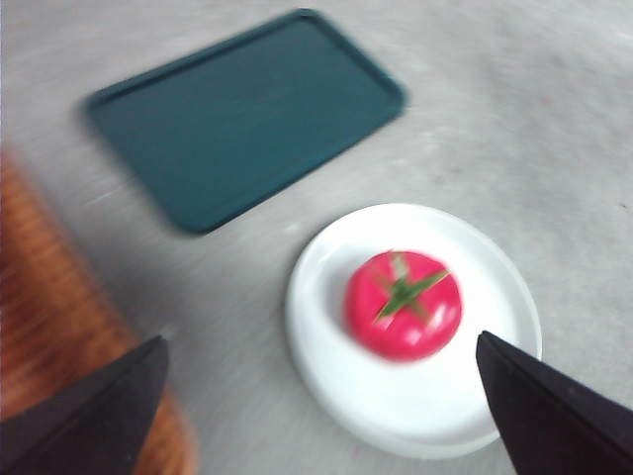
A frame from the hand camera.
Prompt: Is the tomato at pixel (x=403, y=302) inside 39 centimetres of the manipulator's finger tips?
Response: Yes.

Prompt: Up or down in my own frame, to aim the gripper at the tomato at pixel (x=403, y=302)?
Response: Down.

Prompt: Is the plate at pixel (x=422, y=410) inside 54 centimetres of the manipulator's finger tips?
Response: Yes.

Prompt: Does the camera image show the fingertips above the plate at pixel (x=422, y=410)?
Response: Yes.

